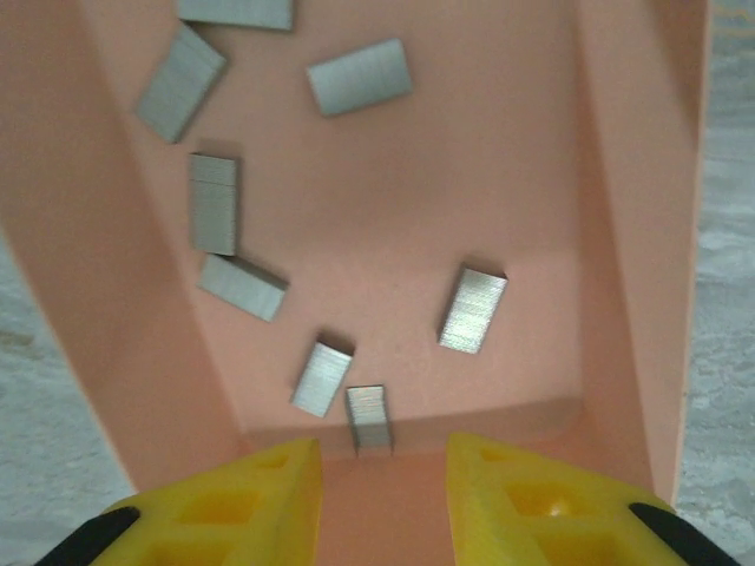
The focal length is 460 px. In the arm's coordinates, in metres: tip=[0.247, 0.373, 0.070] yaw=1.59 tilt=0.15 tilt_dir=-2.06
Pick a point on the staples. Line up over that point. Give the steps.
Staples: pixel (368, 415)
Spot straight below the gripper: (404, 337)
Error right in the image ≈ -0.012 m
Error up in the image ≈ -0.030 m
Image right, in the arm's axes = (cos(yaw), sin(yaw)) = (cos(1.59), sin(1.59)) = (-0.019, 1.000)
Image up, in the arm's axes = (-sin(yaw), cos(yaw)) = (-1.000, -0.019)
Move = error right × image right + error up × image up = -0.012 × (-0.019, 1.000) + (-0.030) × (-1.000, -0.019) = (0.030, -0.011) m
Target = tip + move = (0.247, 0.373) + (0.030, -0.011) = (0.277, 0.362) m
Distance to move = √(0.030² + (-0.011)²) = 0.032 m
Lined up already (within 0.02 m)? 0.032 ≥ 0.02, so no
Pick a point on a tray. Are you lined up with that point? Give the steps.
Tray: pixel (96, 296)
Spot straight below the gripper: (404, 337)
Error right in the image ≈ -0.072 m
Error up in the image ≈ 0.025 m
Image right, in the arm's axes = (cos(yaw), sin(yaw)) = (cos(1.59), sin(1.59)) = (-0.019, 1.000)
Image up, in the arm's axes = (-sin(yaw), cos(yaw)) = (-1.000, -0.019)
Move = error right × image right + error up × image up = -0.072 × (-0.019, 1.000) + 0.025 × (-1.000, -0.019) = (-0.024, -0.072) m
Target = tip + move = (0.247, 0.373) + (-0.024, -0.072) = (0.223, 0.301) m
Distance to move = √((-0.024)² + (-0.072)²) = 0.076 m
Lined up (within 0.02 m)? 0.076 ≥ 0.02, so no
